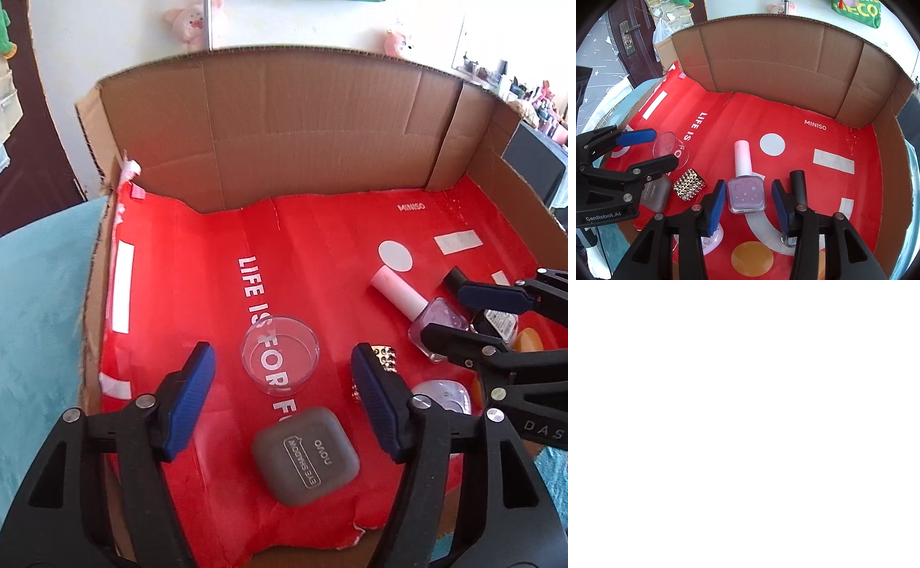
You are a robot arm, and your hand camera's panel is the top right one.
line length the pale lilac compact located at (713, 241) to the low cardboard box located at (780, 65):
208 millimetres
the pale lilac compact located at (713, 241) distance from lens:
91 millimetres
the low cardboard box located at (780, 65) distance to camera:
141 millimetres
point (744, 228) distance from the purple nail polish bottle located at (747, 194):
39 millimetres
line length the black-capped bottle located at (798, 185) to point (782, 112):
113 millimetres
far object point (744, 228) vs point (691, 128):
Point (691, 128)
